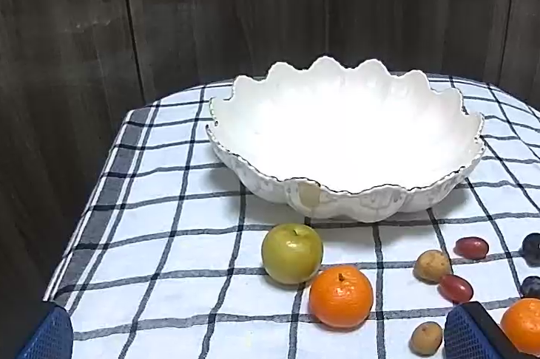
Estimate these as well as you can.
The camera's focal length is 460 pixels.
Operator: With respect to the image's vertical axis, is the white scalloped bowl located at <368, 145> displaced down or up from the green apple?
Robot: Up
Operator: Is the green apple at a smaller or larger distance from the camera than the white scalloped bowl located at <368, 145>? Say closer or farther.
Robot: Closer
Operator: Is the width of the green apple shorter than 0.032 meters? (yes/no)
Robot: No
